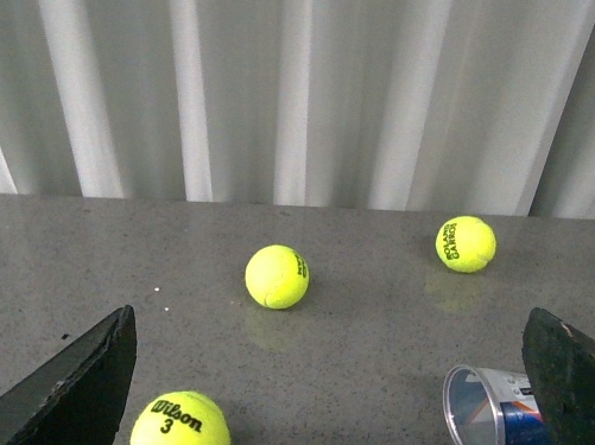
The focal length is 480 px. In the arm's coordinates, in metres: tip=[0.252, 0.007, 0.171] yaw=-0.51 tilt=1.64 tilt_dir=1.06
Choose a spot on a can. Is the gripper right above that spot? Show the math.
Can: at (505, 428)
Spot straight below the gripper: below the image
Offset right in the image ≈ 0.151 m
Offset up in the image ≈ 0.146 m
Image right, in the arm's axes = (cos(yaw), sin(yaw)) = (cos(-0.51), sin(-0.51)) = (0.873, -0.488)
Image up, in the arm's axes = (-sin(yaw), cos(yaw)) = (0.488, 0.873)
Move = offset right × image right + offset up × image up = 0.151 × (0.873, -0.488) + 0.146 × (0.488, 0.873) = (0.203, 0.054) m
New position = tip + move = (0.252, 0.007) + (0.203, 0.054) = (0.455, 0.061) m
Distance to move = √(0.203² + 0.054²) = 0.210 m
Lined up (within 0.02 m)? 0.210 ≥ 0.02, so no
